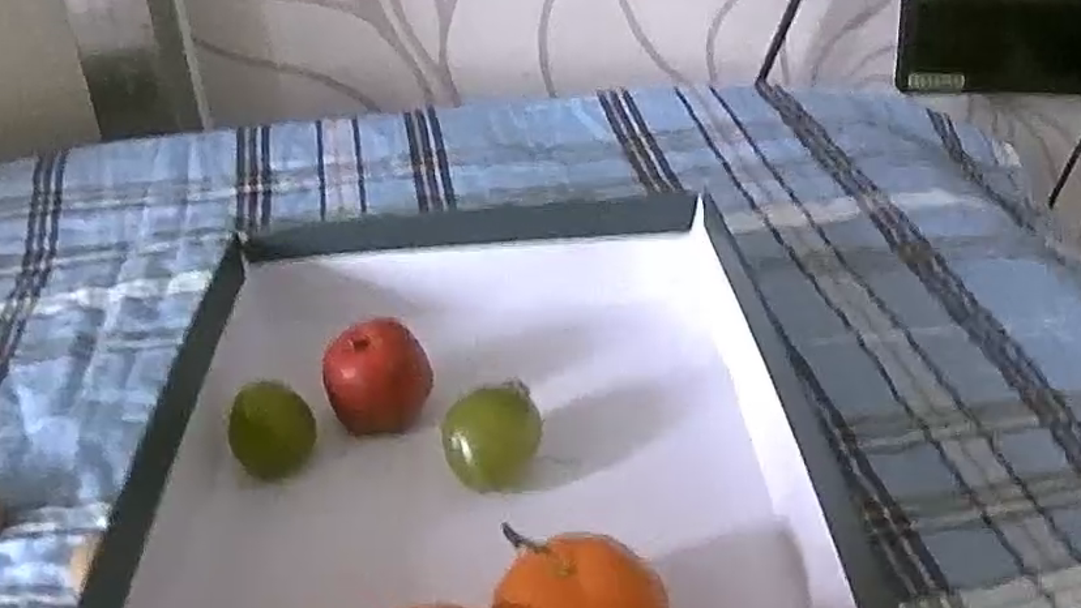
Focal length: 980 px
If the robot kept only the left half of the image, would the red apple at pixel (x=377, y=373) still be visible?
=> yes
If the robot turns its camera a little to the right, does the red apple move toward the middle of the view?
=> no
